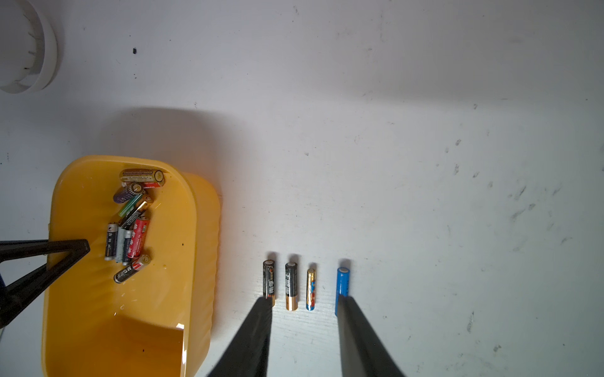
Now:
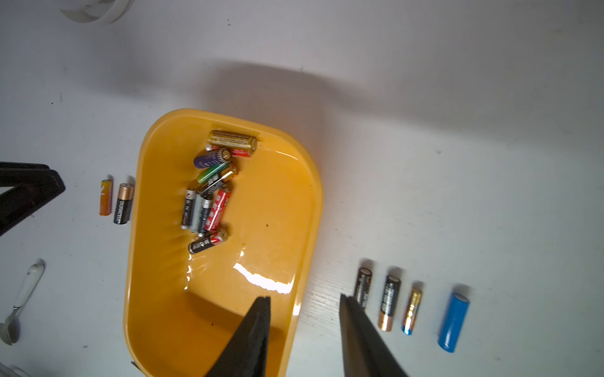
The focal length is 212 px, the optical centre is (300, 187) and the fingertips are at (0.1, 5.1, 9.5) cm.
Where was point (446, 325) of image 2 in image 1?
[337, 296]
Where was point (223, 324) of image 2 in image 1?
[155, 344]
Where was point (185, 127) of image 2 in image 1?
[97, 170]
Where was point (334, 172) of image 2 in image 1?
[233, 184]
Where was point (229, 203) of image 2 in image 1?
[148, 230]
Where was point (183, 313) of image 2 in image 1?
[114, 338]
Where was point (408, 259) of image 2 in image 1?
[302, 245]
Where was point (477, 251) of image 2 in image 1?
[350, 229]
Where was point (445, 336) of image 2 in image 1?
[336, 305]
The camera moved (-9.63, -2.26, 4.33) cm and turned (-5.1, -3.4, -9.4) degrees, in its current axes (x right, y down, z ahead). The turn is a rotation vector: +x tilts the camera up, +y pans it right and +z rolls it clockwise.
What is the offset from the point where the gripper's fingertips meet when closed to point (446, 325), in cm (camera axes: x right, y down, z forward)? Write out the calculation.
In image 1: (337, 296)
Lens distortion: small
Without the rotation = (337, 296) rotated by (5.1, 3.4, 9.4) degrees = (332, 279)
Shift in x = 332 - 446 = -114 px
Pixels from centre = 332 - 300 = 32 px
Depth = (focal length * move right - pixels from centre * move ahead) / shift = (212 * (-9.63) - 32 * 4.33) / (-114) = (-2041.56 - 138.56) / (-114) = -2180.12 / (-114) = 19.1 cm
Right of the camera ~ 13.2 cm
Down from the camera ~ 11.7 cm
From the fingertips = (right, down, depth) - fingertips = (13.2, 11.7, 19.1) - (0.1, 5.1, 9.5) = (13.1, 6.6, 9.6) cm
If I closed now, would that point be between the fingertips? no
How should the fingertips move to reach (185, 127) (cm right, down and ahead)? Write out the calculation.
In image 1: (97, 170)
Lens distortion: small
Without the rotation = (97, 170) rotated by (5.1, 3.4, 9.4) degrees = (123, 121)
Shift in x = 123 - 185 = -62 px
Pixels from centre = 123 - 300 = -177 px
Depth = (focal length * move right - pixels from centre * move ahead) / shift = (212 * (-9.63) - (-177) * 4.33) / (-62) = (-2041.56 - (-766.41)) / (-62) = -1275.15 / (-62) = 20.6 cm
Right of the camera ~ -11.2 cm
Down from the camera ~ -5.4 cm
From the fingertips = (right, down, depth) - fingertips = (-11.2, -5.4, 20.6) - (0.1, 5.1, 9.5) = (-11.3, -10.5, 11.1) cm
If I closed now, would that point be between the fingertips? no
